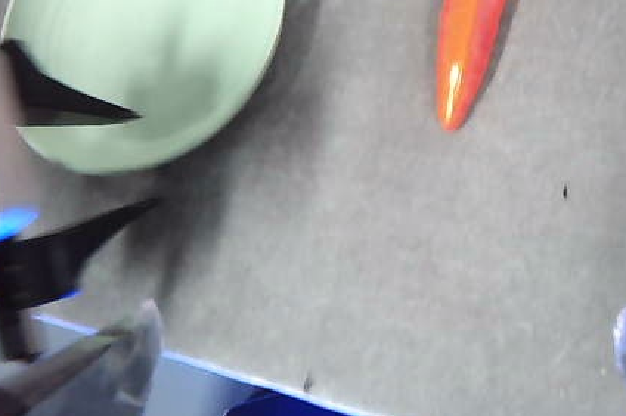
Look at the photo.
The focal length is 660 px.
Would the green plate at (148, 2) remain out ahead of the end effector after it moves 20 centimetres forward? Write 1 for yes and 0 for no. 1
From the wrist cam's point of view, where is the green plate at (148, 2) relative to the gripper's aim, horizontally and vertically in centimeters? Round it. 16 centimetres left, then 3 centimetres up
